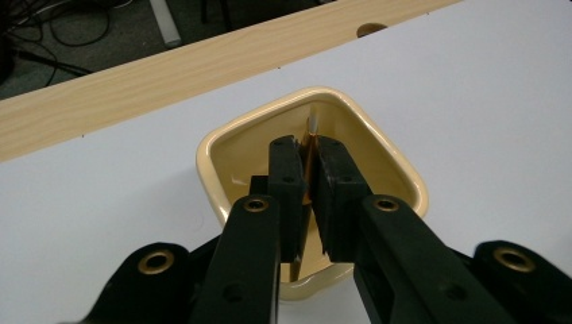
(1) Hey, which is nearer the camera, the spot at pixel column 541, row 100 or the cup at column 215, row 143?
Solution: the cup at column 215, row 143
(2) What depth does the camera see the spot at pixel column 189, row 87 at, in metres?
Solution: about 0.322 metres
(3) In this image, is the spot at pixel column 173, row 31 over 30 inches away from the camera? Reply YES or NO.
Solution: YES
